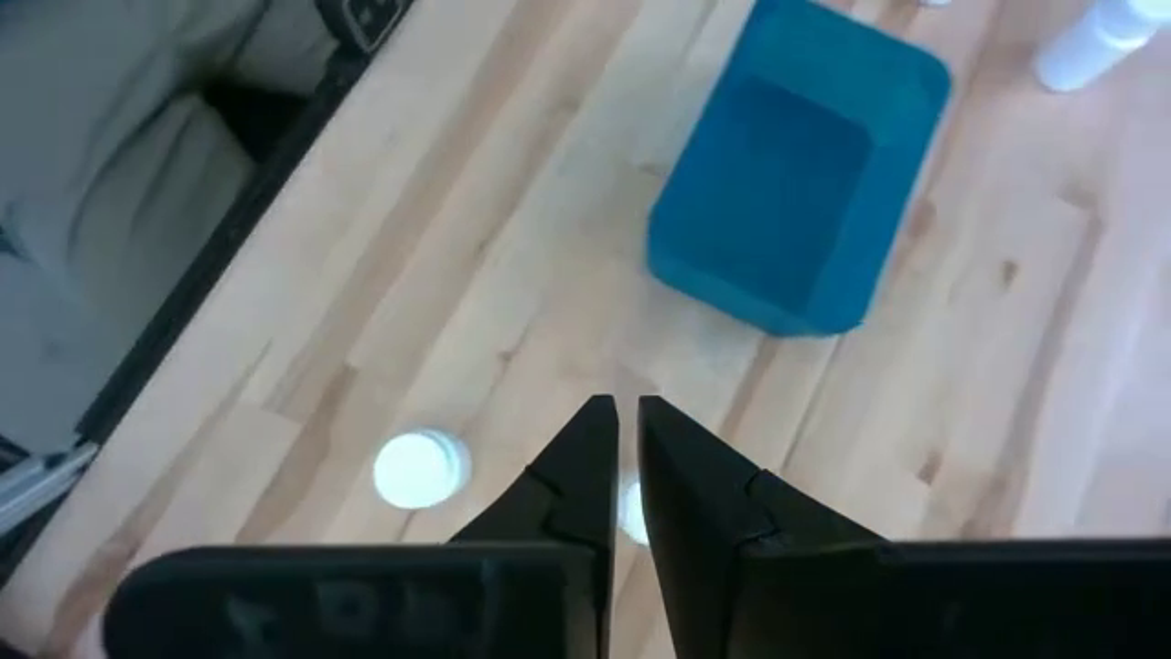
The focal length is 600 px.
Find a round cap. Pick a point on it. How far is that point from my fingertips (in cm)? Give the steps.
Where the fingertips would meet: pixel (640, 425), depth ≈ 10.9 cm
Round cap: pixel (425, 460), depth ≈ 28.5 cm
Ahead = object depth − fingertip depth = 28.5 − 10.9 = 17.6 cm
Right of the fingertips ≈ -8.6 cm
Down from the fingertips ≈ 4.7 cm
Straight-line distance = √(ahead² + right² + down²) = √(17.6² + (-8.6)² + 4.7²) = 20.1 cm
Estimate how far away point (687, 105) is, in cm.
40.6
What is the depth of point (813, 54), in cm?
36.1
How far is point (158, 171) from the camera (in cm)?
57.9
